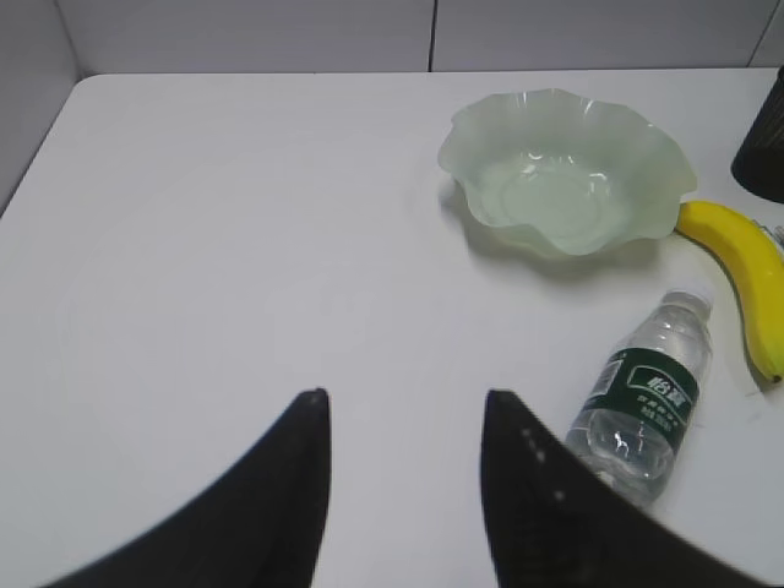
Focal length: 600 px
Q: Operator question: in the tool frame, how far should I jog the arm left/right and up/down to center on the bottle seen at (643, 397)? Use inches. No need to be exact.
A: 5in to the right and 4in down
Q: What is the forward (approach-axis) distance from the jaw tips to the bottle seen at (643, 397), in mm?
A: 195mm
